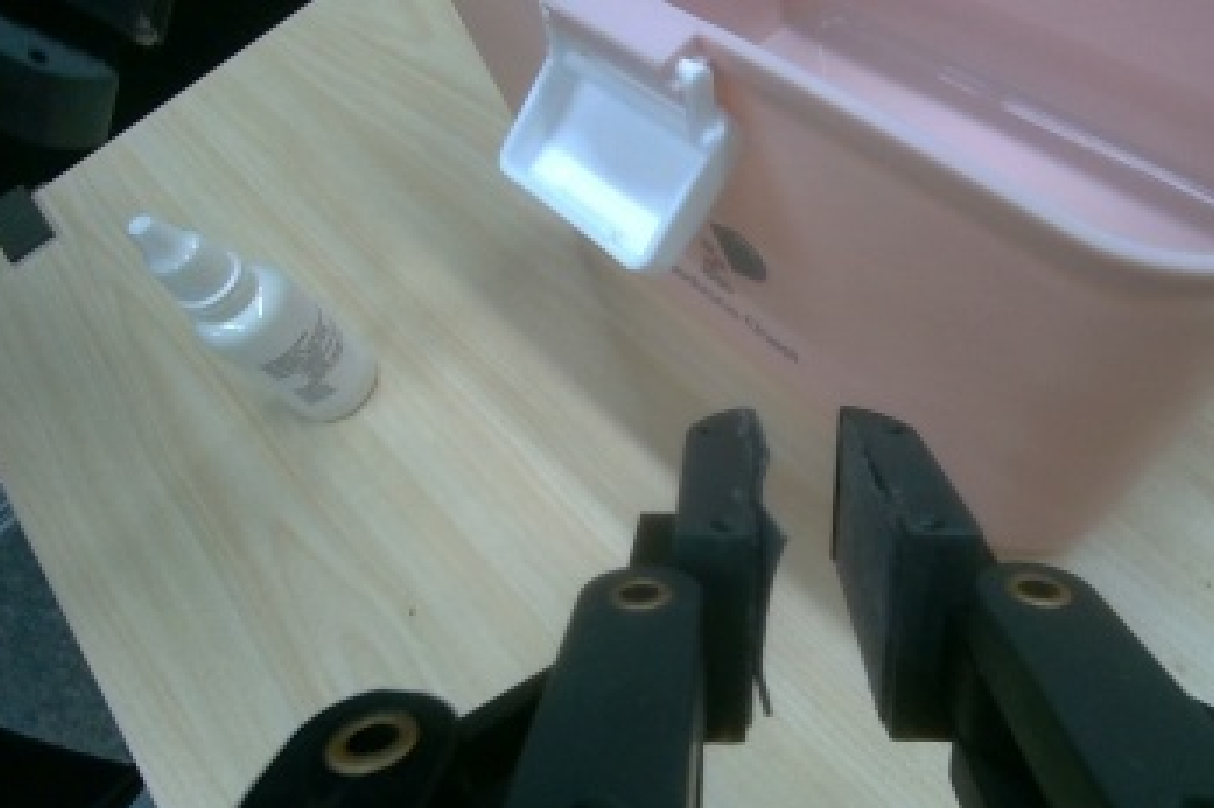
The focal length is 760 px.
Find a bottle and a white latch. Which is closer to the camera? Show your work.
Bottle: pixel (264, 323), depth ≈ 21.9 cm
White latch: pixel (617, 148), depth ≈ 14.1 cm
Comparison: 14.1 < 21.9
Closer: white latch
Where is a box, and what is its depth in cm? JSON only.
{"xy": [1005, 204], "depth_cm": 9.4}
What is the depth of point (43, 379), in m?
0.290
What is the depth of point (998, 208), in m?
0.096
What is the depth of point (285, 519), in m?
0.246
